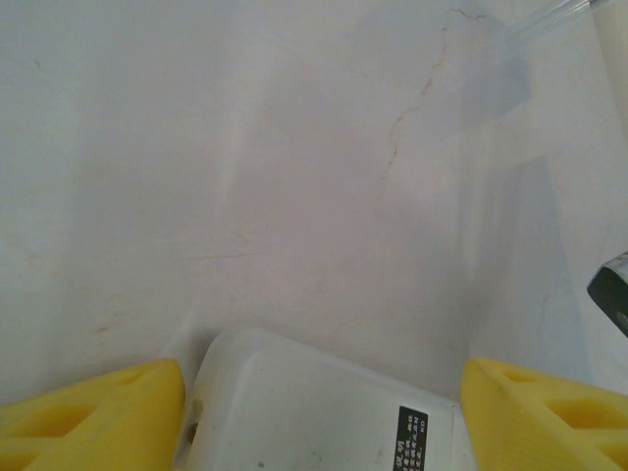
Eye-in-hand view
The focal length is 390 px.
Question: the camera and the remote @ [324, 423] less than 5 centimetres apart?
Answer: No

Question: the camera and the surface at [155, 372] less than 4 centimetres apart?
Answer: No

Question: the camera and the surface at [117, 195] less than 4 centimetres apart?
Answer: No

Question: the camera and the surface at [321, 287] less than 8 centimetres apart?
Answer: No

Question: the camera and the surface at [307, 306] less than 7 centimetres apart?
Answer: No

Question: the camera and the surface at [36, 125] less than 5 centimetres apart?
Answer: No

